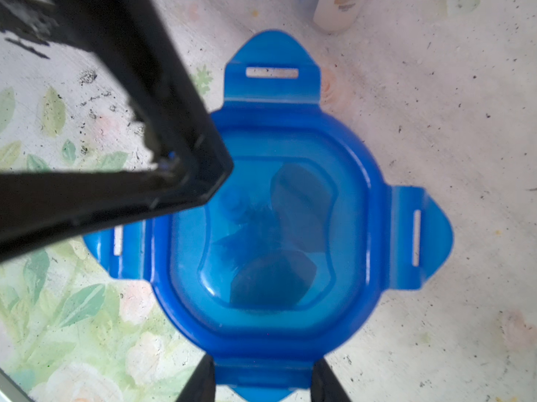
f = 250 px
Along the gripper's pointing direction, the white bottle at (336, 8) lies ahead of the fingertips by 20.7 centimeters.
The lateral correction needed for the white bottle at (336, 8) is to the right.
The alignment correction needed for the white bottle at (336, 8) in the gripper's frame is 6.3 centimeters to the right and 14.6 centimeters up.
